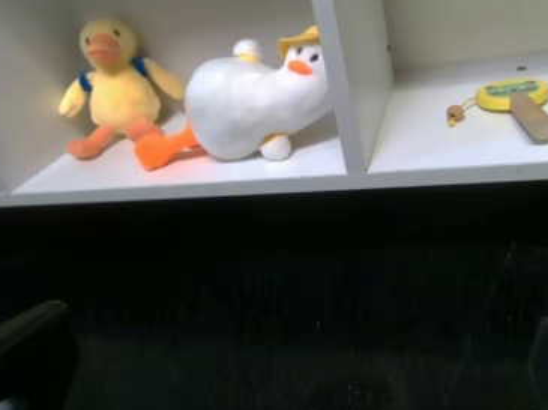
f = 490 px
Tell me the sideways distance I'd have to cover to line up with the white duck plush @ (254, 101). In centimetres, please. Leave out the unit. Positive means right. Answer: -4.3
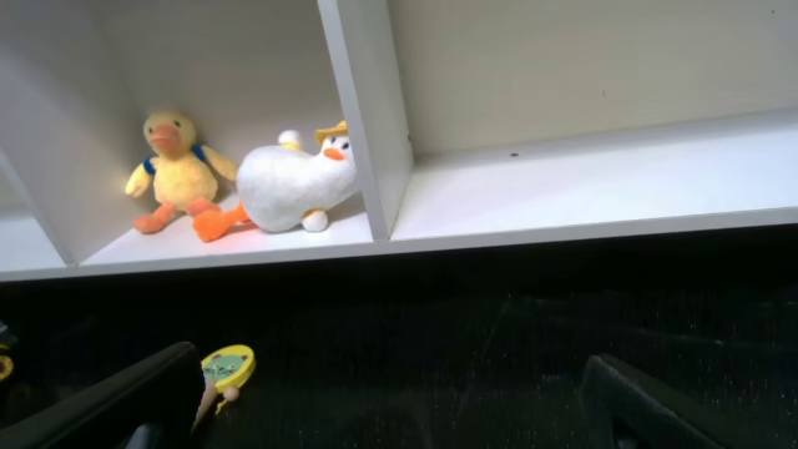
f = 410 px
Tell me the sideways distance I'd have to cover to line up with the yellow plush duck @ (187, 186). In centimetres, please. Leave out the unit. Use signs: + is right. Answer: -23.3
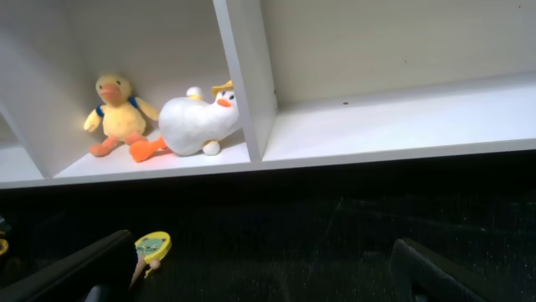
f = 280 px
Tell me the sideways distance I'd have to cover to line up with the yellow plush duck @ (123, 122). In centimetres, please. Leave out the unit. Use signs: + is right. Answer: -23.6
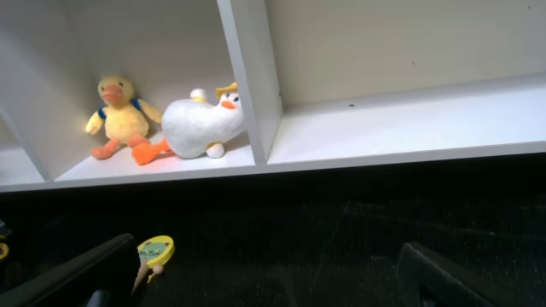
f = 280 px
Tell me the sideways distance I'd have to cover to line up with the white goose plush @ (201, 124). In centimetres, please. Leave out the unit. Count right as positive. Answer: -9.0
